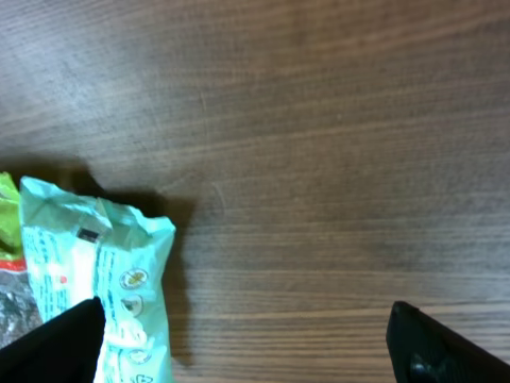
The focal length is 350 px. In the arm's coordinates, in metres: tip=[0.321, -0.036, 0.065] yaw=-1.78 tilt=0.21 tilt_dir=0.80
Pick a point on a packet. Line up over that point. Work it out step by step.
Packet: at (96, 246)
Going straight down, the gripper lands at: (274, 213)
Error right in the picture ~ -0.078 m
Error up in the picture ~ -0.010 m
Picture right, in the arm's axes = (cos(yaw), sin(yaw)) = (cos(-1.78), sin(-1.78)) = (-0.208, -0.978)
Picture up, in the arm's axes = (-sin(yaw), cos(yaw)) = (0.978, -0.208)
Move = error right * picture right + error up * picture up = -0.078 * (-0.208, -0.978) + (-0.010) * (0.978, -0.208) = (0.006, 0.078) m
Target = tip + move = (0.321, -0.036) + (0.006, 0.078) = (0.327, 0.042) m
Length of the move = sqrt(0.006**2 + 0.078**2) = 0.078 m
Lined up before moving (within 0.02 m)? 0.078 >= 0.02, so no
